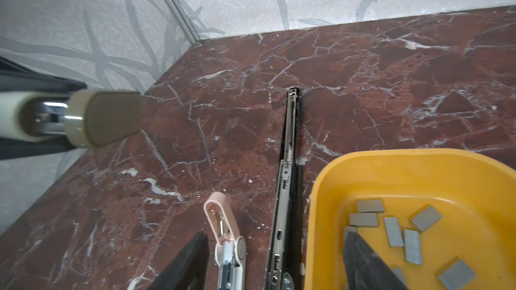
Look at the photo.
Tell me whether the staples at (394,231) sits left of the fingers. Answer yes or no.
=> no
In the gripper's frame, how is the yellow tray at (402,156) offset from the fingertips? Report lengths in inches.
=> 4.9 in right, 1.2 in down and 4.0 in forward
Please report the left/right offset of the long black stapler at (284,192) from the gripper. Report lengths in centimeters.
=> 1.6 cm right
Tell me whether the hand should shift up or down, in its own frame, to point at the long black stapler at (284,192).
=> down
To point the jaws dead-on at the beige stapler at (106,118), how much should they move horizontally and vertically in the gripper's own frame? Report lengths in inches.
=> 3.3 in left and 1.6 in up
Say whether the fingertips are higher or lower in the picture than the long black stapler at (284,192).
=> lower
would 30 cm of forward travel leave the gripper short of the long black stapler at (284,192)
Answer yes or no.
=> no
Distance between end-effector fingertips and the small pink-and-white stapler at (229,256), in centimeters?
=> 17.2 cm
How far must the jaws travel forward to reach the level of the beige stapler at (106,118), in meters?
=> 0.035 m
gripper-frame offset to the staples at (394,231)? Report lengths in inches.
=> 4.8 in right, 3.8 in down and 3.1 in forward
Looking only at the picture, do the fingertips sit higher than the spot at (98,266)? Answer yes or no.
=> yes
